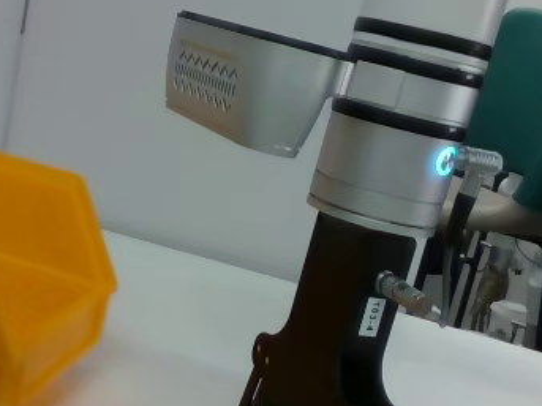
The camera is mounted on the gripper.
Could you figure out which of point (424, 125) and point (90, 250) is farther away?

Point (90, 250)

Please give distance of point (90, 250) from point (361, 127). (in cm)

23.7 cm

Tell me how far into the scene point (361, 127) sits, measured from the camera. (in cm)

38.5 cm

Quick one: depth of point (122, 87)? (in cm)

87.6 cm

